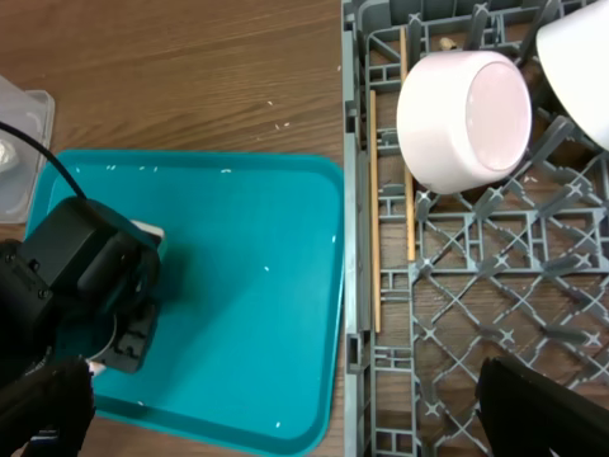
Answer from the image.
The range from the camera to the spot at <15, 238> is 53.2 cm.
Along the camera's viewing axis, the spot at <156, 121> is 51.5 cm out.
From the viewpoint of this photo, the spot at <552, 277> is 36.2 cm away.
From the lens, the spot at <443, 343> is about 37.9 cm away.
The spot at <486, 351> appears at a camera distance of 37.1 cm.
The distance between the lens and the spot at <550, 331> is 35.5 cm.
